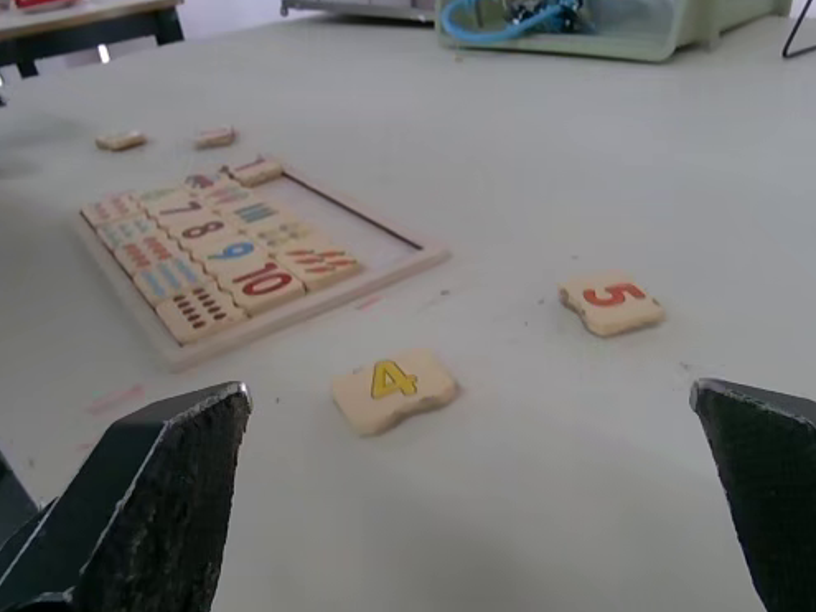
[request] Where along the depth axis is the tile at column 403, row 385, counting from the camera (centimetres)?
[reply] 20.8 cm
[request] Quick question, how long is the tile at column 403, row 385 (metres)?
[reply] 0.037 m
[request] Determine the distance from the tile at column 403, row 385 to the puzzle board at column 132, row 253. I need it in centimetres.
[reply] 17.8 cm
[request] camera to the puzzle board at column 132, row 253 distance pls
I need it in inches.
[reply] 12.3 in
